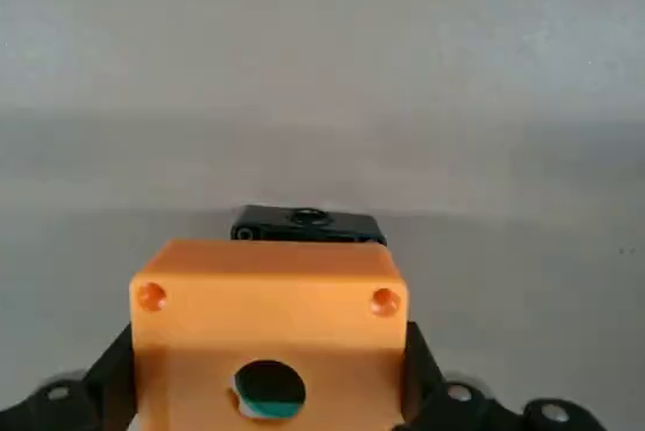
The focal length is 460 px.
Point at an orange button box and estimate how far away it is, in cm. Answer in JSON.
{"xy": [270, 349], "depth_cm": 12.5}
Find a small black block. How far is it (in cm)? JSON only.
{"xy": [309, 226], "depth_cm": 21.0}
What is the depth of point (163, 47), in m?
0.221
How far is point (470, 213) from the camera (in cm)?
23.4
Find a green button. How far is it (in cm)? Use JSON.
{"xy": [270, 406], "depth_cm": 13.0}
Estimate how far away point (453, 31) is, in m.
0.216
